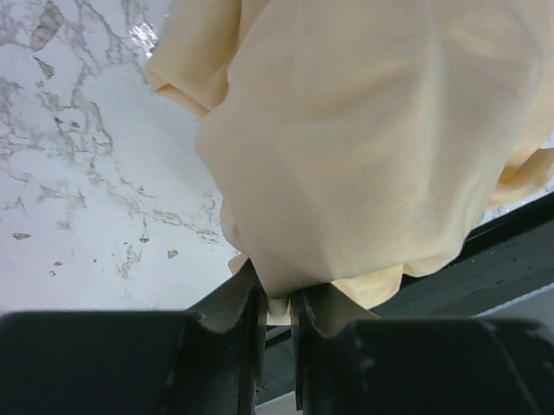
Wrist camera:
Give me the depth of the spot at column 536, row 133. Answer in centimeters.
The distance from the camera to the spot at column 536, row 133 comes out to 21.0 centimeters.

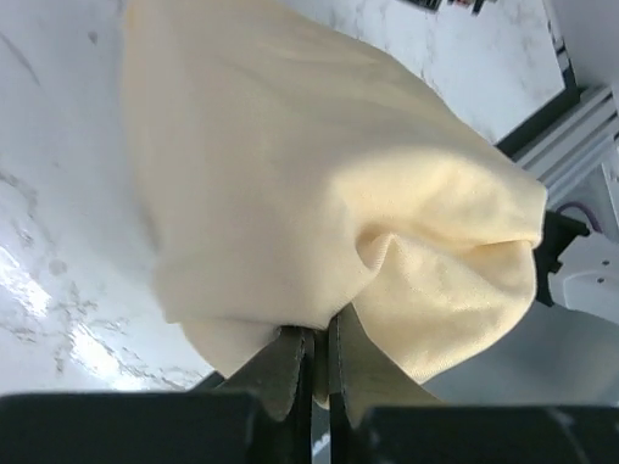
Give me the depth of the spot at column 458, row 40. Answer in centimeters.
The distance from the camera to the spot at column 458, row 40 comes out to 52.6 centimeters.

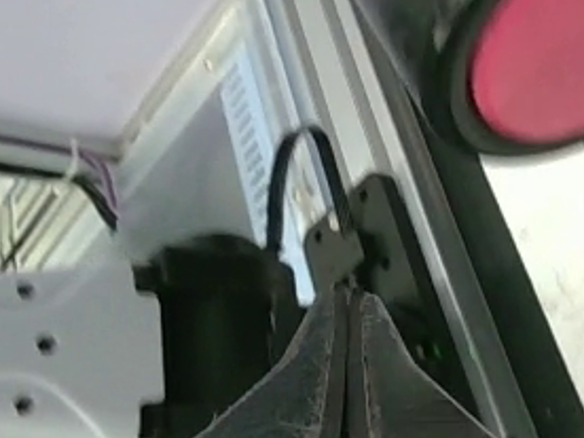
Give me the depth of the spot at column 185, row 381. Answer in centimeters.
The distance from the camera to the spot at column 185, row 381 comes out to 27.7 centimeters.

